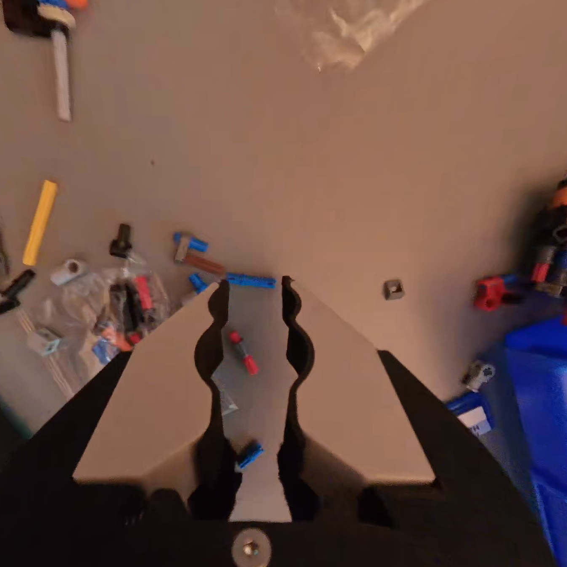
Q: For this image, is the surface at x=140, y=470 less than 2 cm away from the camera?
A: no
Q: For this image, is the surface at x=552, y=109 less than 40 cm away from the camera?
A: yes
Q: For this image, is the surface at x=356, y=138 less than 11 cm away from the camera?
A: no
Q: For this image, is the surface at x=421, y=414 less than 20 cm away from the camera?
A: yes
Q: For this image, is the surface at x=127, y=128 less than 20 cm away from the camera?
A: yes
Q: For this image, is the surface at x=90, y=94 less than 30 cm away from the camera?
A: yes
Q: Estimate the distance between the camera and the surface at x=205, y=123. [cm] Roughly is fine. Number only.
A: 16
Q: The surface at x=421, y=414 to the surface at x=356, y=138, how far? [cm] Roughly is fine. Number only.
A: 13
